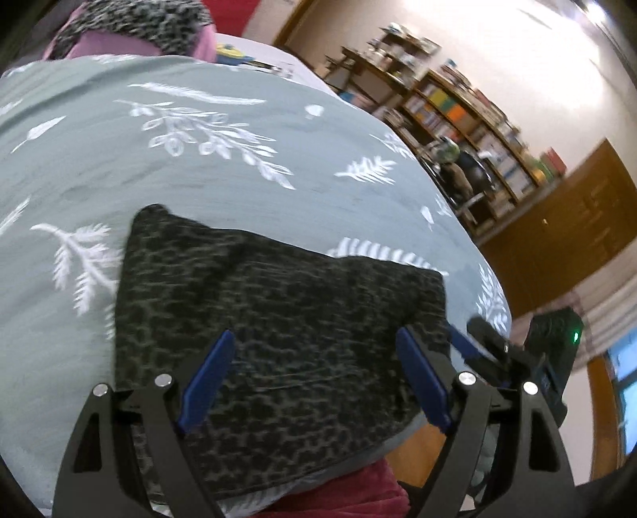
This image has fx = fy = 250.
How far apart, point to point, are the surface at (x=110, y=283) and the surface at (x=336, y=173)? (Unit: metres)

0.422 m

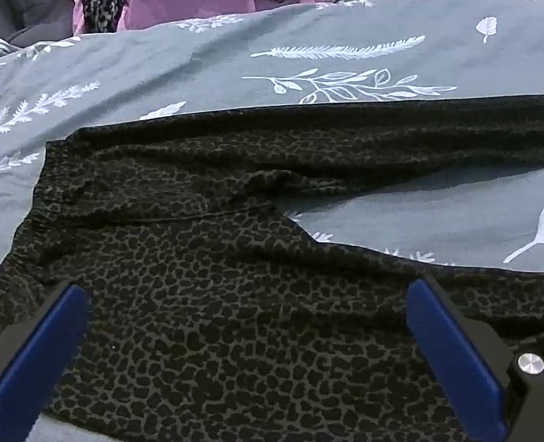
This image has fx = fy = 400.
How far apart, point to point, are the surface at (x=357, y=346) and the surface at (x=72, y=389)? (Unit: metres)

0.218 m

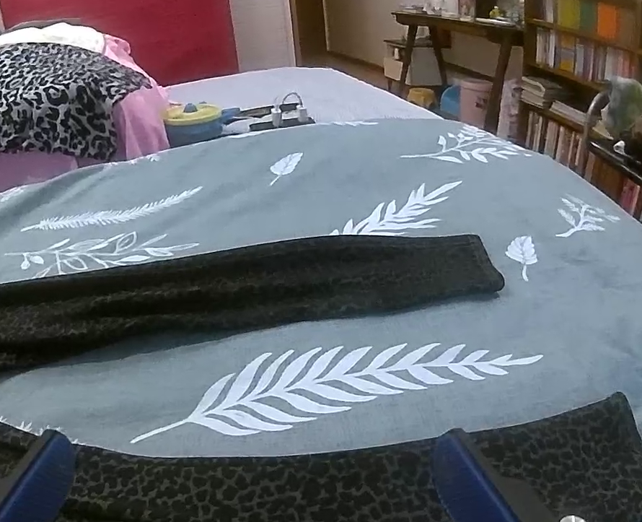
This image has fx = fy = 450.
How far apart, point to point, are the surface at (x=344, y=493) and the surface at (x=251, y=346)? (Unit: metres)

0.186 m

